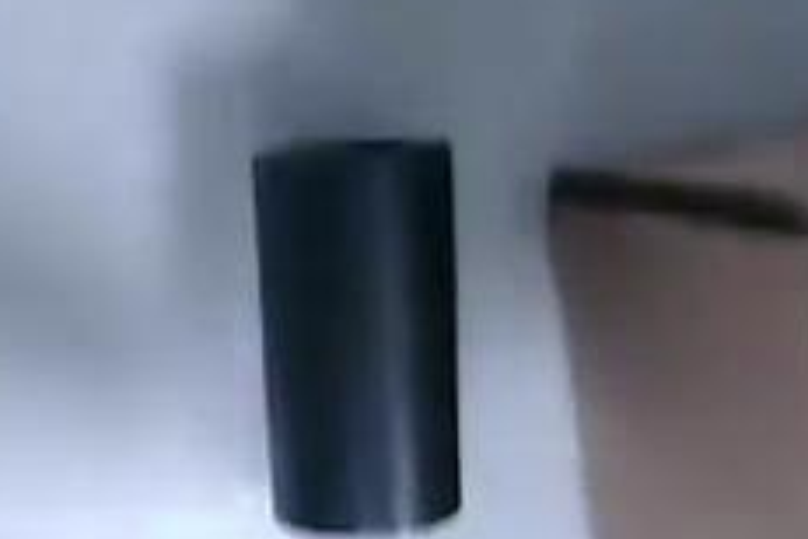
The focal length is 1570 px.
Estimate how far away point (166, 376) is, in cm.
14.9
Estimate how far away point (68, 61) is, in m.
0.141
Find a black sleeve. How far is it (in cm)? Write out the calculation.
Location: (362, 327)
Edge pixels: (351, 142), (366, 534)
Size in the image = sqrt((366 - 351)^2 + (534 - 142)^2) = 392 px
Actual size: about 3.4 cm
Distance from the camera = focal length * actual size / size in the image = 1570 * 3.4 / 392 = 13.6 cm
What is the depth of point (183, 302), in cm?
14.7
